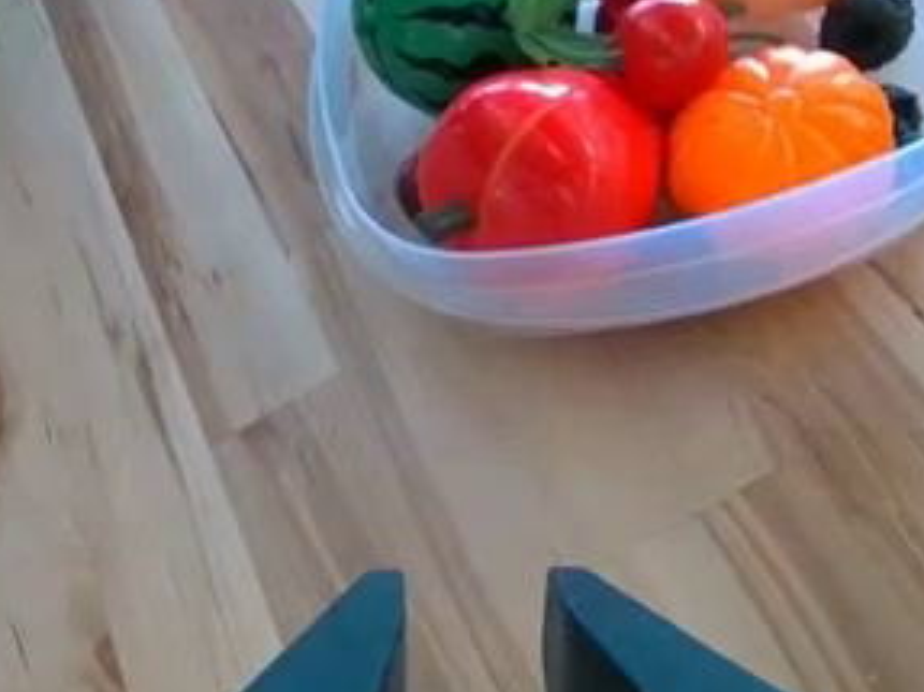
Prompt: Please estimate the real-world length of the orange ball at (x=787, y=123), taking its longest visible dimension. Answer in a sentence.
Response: The length of the orange ball at (x=787, y=123) is about 5.2 cm.

